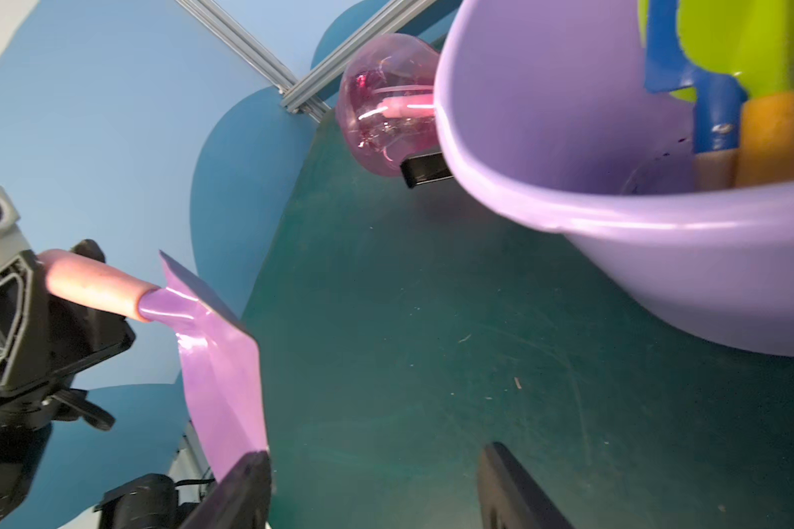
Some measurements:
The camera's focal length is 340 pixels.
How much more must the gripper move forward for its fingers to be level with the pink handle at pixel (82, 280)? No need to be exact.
4 in
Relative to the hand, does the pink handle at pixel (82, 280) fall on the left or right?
left
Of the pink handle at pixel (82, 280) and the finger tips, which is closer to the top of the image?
the pink handle at pixel (82, 280)
